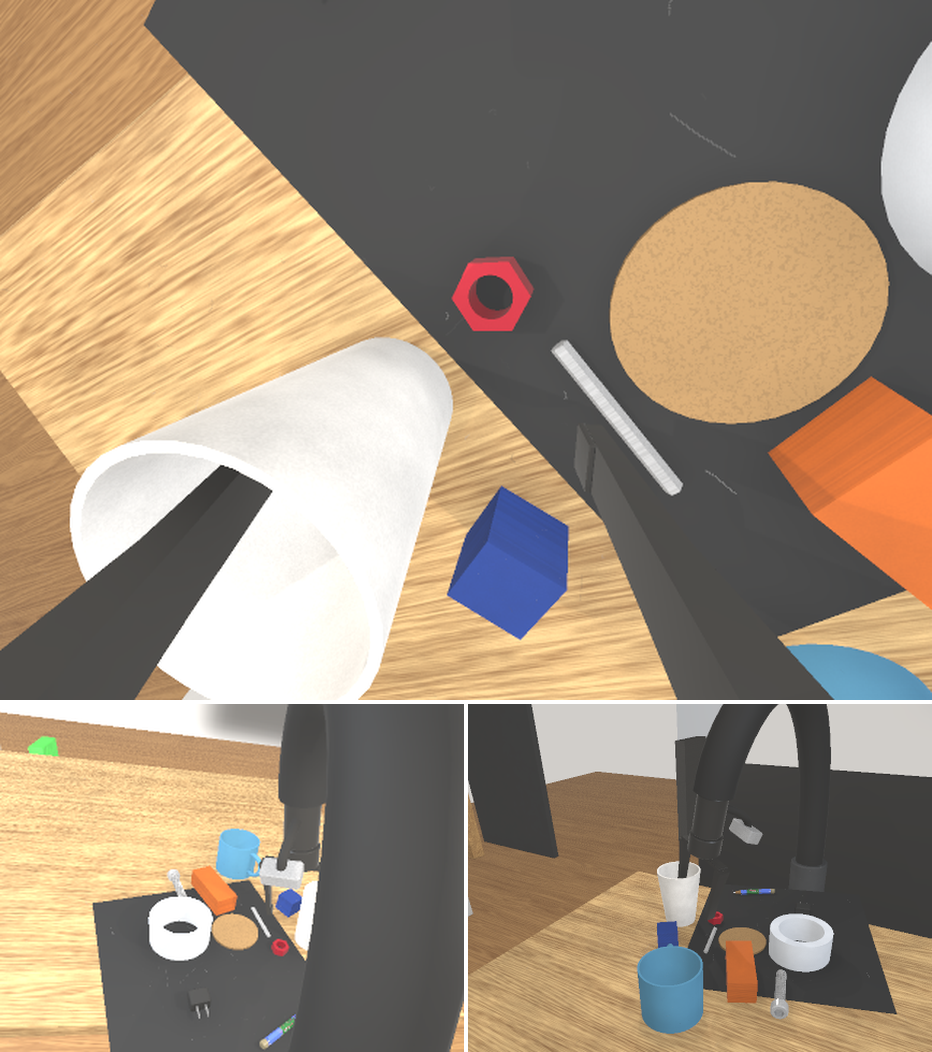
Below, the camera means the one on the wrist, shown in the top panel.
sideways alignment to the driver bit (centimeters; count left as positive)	-7
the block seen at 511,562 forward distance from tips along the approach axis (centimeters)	1
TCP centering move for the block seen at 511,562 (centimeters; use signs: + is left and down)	[-3, 6]
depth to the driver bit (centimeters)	18
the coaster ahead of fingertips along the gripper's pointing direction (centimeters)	2
